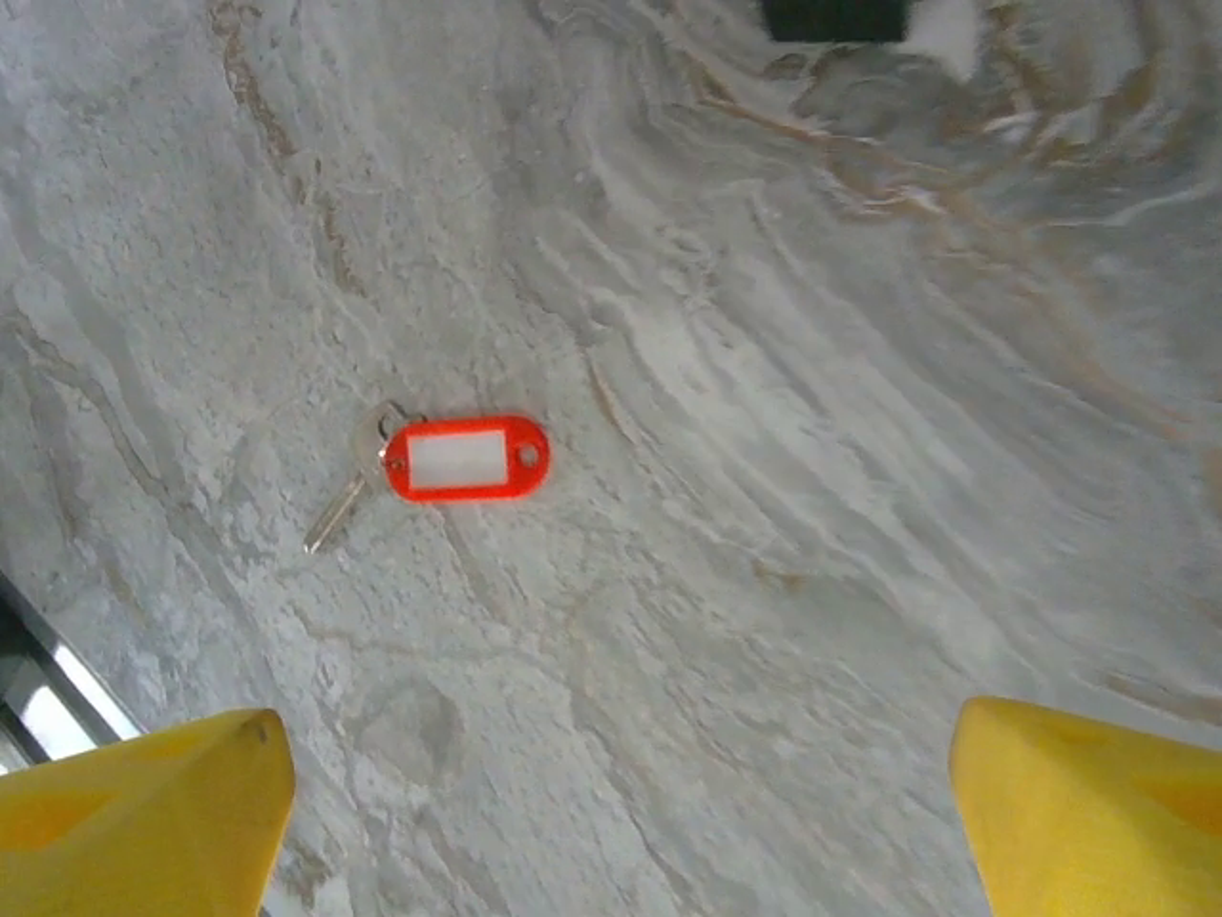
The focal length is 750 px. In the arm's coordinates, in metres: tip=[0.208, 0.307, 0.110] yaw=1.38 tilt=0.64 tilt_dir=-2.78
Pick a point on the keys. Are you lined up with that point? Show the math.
Keys: at (468, 461)
Where the gripper would land if lowered straight down: (759, 640)
Gap right in the picture ≈ -0.075 m
Gap up in the picture ≈ 0.046 m
Picture right, in the arm's axes = (cos(yaw), sin(yaw)) = (cos(1.38), sin(1.38)) = (0.190, 0.982)
Picture up, in the arm's axes = (-sin(yaw), cos(yaw)) = (-0.982, 0.190)
Move = gap right · picture right + gap up · picture up = -0.075 · (0.190, 0.982) + 0.046 · (-0.982, 0.190) = (-0.059, -0.065) m
Goal = tip + move = (0.208, 0.307) + (-0.059, -0.065) = (0.149, 0.242) m
Length of the move = √((-0.059)² + (-0.065)²) = 0.088 m
Lined up (within 0.02 m)? 0.088 ≥ 0.02, so no
